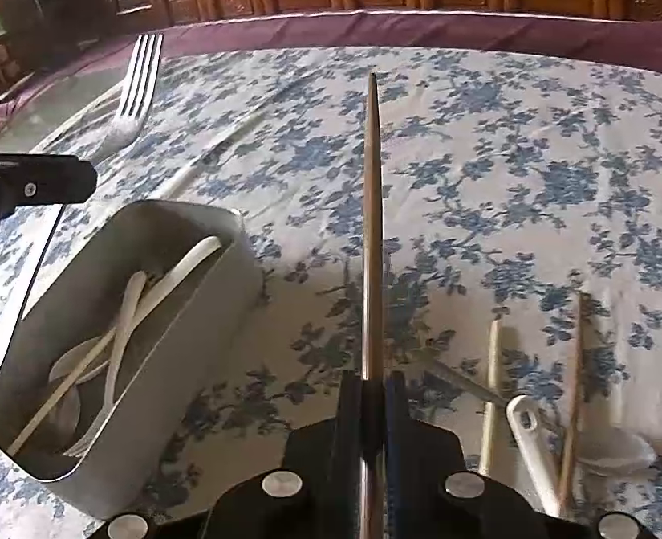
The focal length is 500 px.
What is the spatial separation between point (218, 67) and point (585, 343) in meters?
0.650

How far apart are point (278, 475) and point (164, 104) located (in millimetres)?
662

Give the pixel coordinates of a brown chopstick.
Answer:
(372, 223)

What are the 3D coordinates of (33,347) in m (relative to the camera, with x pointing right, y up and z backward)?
(-0.205, -0.053, -0.292)

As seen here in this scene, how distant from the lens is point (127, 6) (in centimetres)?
156.8

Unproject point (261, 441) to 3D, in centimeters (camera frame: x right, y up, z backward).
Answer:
(-3.9, -9.4, -25.9)

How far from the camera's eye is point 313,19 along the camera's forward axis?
46.35 inches

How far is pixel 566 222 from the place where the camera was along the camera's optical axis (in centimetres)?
33.5

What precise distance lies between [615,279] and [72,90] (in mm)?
952

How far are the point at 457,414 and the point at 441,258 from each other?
0.393 ft

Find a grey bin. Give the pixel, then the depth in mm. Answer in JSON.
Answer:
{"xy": [182, 368], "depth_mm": 270}

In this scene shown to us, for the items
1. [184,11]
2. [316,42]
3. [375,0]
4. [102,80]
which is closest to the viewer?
[102,80]

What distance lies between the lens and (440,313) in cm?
29.9

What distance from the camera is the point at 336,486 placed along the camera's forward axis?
0.083m

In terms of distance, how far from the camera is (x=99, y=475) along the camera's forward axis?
214mm

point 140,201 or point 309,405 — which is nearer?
point 309,405

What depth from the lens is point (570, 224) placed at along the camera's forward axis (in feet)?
1.091

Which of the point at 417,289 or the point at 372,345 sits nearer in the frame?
the point at 372,345

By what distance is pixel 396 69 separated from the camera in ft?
1.902
